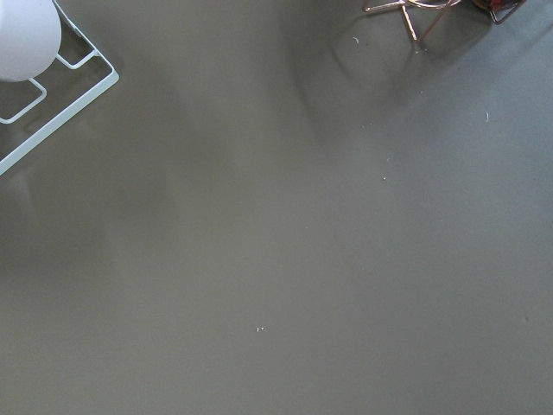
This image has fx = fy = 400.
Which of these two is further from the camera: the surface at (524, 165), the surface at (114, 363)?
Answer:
the surface at (524, 165)
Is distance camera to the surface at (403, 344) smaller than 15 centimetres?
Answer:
no
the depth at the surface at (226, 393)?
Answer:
approx. 33.1 centimetres
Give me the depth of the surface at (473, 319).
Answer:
approx. 35.7 centimetres
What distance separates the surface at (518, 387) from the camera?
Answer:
approx. 35.2 centimetres
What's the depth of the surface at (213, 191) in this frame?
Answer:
approx. 35.3 centimetres
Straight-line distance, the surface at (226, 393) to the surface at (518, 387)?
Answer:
approx. 25.6 centimetres
